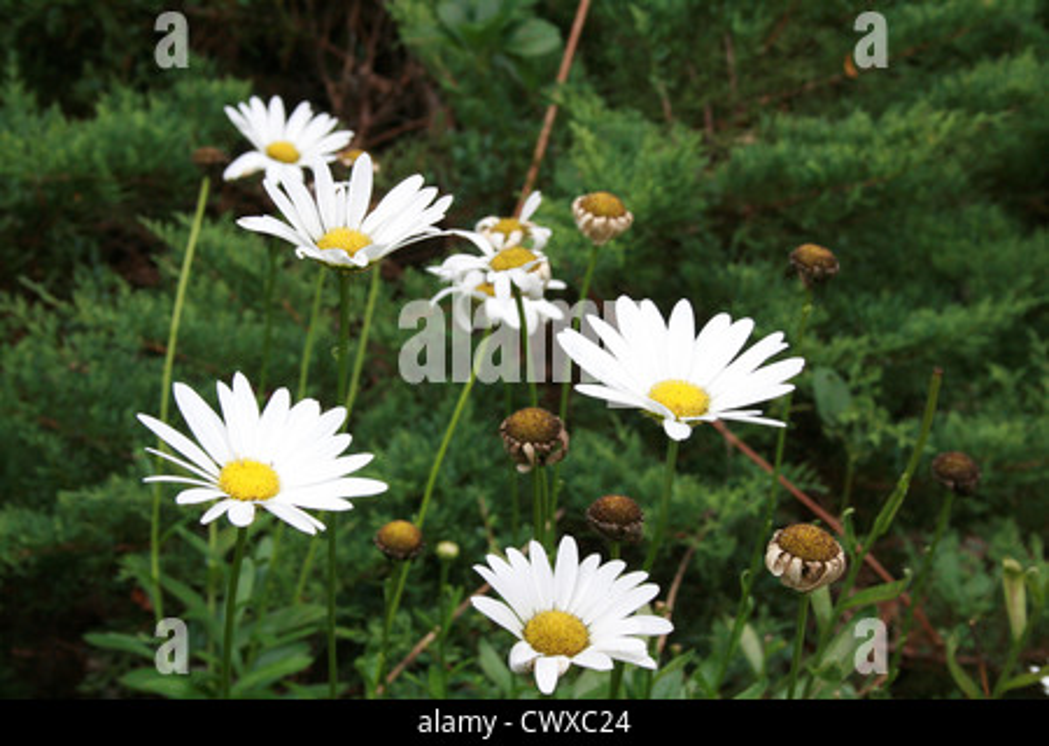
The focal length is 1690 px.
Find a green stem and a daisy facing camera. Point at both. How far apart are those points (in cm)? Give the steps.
Green stem: pixel (164, 392), depth ≈ 60.2 cm
Daisy facing camera: pixel (569, 611), depth ≈ 48.9 cm
Gap in the image plane ≈ 15.4 cm
Depth gap = 60.2 - 48.9 = 11.3 cm
Distance = sqrt(gap in the image plane^2 + depth gap^2) = sqrt(15.4^2 + 11.3^2) = 19.1 cm
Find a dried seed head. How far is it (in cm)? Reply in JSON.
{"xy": [805, 558], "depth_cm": 47.5}
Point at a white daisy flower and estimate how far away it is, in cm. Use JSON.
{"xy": [262, 458], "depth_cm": 48.0}
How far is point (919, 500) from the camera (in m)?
0.844
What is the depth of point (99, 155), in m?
0.884
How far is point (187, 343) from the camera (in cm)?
78.1
